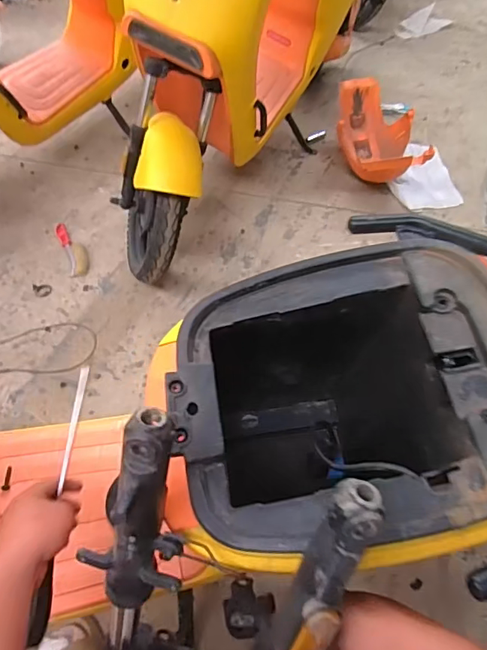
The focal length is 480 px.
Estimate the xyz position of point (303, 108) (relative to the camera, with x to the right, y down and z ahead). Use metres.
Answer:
(0.245, -0.885, 1.896)

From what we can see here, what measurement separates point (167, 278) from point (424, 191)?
873 millimetres

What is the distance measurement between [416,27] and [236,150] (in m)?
1.769

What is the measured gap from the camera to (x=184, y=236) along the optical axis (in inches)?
56.93

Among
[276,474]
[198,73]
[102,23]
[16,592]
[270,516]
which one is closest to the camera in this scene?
[270,516]

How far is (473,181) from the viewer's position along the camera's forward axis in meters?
1.555

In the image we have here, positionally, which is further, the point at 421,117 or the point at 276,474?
the point at 421,117

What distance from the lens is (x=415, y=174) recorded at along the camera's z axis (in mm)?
1568

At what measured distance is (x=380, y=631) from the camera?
0.335m

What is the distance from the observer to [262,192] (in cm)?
158.6

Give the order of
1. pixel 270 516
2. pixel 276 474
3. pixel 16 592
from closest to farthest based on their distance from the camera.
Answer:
pixel 270 516, pixel 16 592, pixel 276 474

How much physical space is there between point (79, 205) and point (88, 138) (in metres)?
0.365

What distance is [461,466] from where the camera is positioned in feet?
1.194

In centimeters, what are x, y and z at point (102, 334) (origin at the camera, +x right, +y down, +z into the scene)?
(-36.2, 2.3, 125.2)

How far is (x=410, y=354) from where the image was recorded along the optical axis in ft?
1.490

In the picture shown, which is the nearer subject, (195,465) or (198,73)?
(195,465)

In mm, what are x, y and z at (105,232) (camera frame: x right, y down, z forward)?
(-428, -290, 1500)

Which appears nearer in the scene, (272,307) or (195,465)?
(195,465)

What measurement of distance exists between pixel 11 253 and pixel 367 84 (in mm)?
1296

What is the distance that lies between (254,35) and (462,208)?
85.1cm

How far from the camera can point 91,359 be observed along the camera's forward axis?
3.944ft

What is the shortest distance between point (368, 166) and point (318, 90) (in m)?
0.854

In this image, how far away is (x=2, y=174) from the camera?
1742 millimetres
